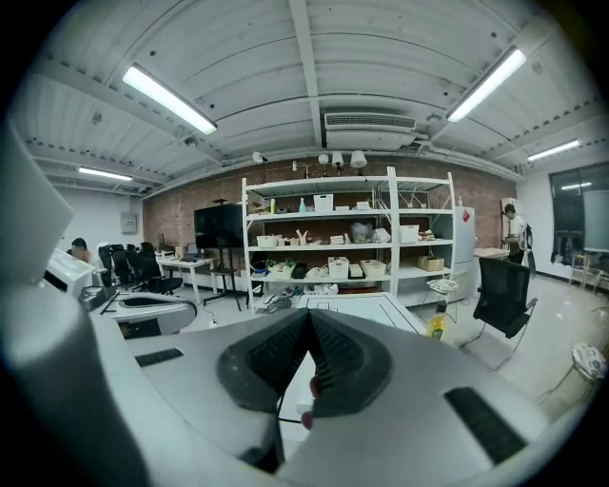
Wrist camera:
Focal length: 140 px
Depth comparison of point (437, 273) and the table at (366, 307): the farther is point (437, 273).
